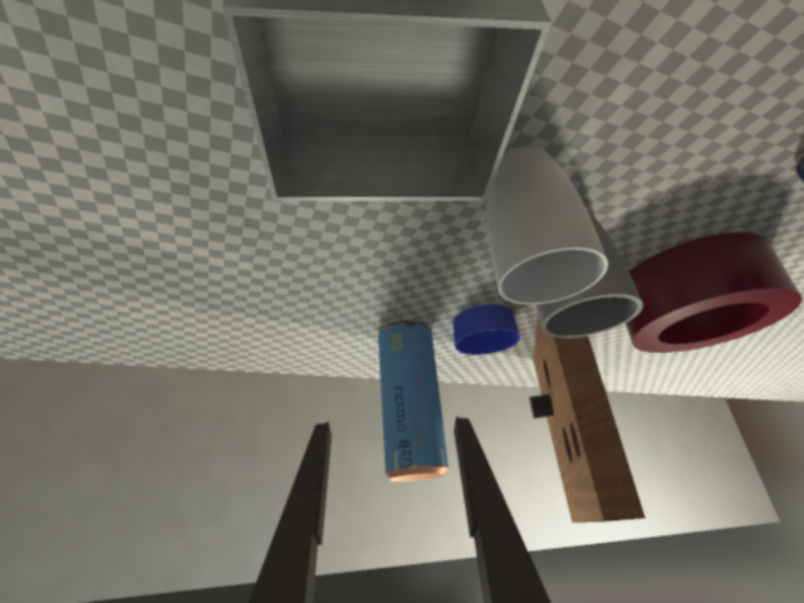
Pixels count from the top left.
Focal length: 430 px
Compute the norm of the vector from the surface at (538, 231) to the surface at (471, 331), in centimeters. 19.2
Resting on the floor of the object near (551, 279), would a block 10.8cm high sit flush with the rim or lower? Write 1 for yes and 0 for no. 0
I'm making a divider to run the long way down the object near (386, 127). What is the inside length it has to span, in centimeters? 9.2
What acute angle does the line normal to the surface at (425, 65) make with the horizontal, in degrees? 90
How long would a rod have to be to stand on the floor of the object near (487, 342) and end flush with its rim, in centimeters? 1.9
